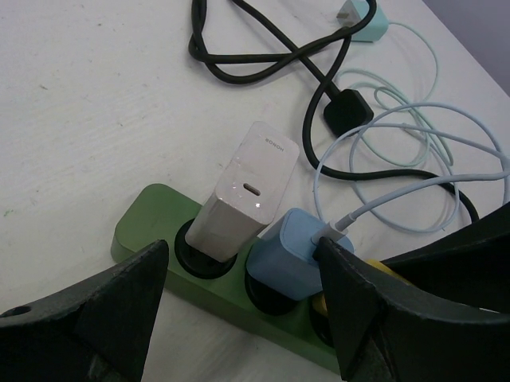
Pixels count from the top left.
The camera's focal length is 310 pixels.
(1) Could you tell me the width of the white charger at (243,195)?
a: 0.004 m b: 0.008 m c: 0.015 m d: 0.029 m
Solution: d: 0.029 m
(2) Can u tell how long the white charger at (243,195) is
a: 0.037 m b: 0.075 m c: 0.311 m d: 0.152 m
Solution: b: 0.075 m
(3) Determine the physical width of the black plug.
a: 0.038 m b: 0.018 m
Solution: a: 0.038 m
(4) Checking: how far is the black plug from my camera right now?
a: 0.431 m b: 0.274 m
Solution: b: 0.274 m
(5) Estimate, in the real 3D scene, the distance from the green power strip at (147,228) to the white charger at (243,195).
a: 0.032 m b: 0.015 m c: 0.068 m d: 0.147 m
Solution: c: 0.068 m
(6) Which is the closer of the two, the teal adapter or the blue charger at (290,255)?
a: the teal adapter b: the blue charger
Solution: b: the blue charger
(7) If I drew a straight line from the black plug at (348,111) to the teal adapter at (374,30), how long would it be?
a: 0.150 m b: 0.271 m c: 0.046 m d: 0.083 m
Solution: a: 0.150 m
